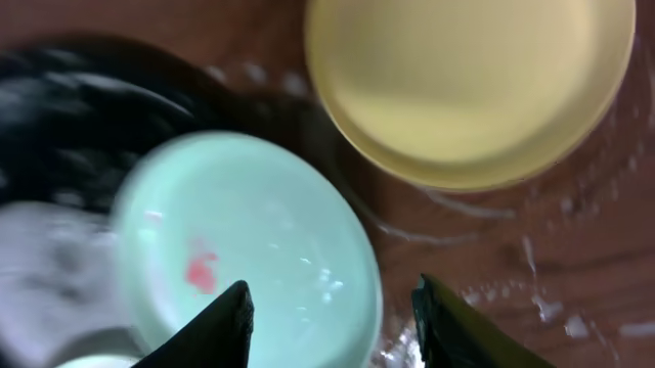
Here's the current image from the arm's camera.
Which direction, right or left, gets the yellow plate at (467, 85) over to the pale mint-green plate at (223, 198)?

left

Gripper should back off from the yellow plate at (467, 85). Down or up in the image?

down

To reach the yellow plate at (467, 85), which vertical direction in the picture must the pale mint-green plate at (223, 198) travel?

up

